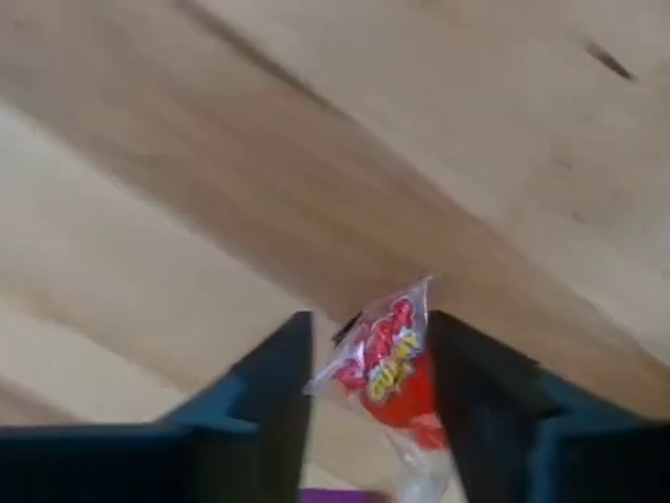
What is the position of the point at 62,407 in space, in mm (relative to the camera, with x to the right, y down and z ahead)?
(-90, 51, 147)

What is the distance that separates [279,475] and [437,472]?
9.1cm

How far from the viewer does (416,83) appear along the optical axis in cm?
8.8

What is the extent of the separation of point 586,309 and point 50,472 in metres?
0.111

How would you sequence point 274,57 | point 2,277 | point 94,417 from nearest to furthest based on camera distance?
point 274,57 → point 2,277 → point 94,417

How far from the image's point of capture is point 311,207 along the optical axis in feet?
0.338

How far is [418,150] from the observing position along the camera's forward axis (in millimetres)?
94

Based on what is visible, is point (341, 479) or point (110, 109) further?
point (341, 479)

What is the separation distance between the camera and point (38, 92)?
9.6cm

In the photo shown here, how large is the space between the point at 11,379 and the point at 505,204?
6.14 inches

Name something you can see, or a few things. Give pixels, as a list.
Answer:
- red clear-wrapped sweet [390, 366]

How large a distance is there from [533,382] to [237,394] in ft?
0.147

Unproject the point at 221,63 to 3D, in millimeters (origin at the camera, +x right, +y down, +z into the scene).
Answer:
(-23, -37, 89)

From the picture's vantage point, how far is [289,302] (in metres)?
0.117

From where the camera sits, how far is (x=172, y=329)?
0.125 m

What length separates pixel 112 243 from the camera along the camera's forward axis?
0.113 m

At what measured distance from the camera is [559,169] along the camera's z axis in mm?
93

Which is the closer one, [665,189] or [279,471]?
[279,471]
